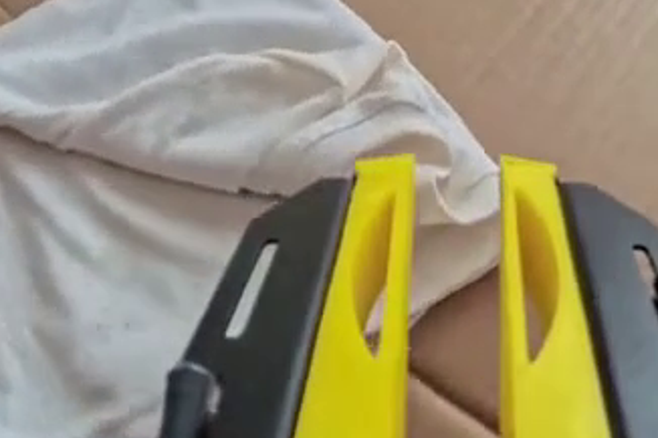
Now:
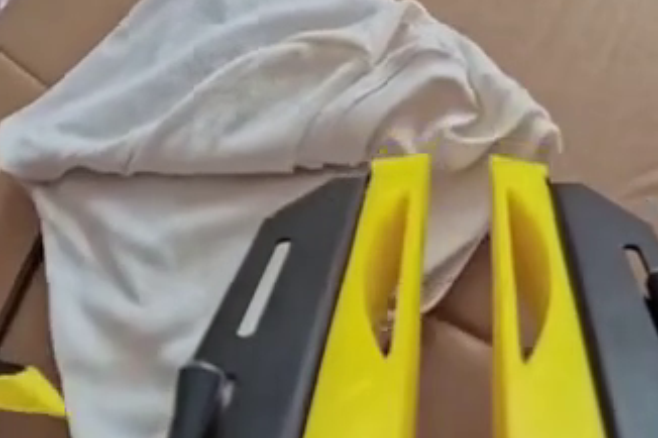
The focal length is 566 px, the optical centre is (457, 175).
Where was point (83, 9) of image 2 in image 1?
out of view
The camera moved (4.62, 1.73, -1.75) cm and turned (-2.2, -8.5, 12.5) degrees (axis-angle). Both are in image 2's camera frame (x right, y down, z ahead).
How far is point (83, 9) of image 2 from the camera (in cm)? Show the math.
Same point in image 1: out of view, so can't triangulate
Depth: about 71.0 cm
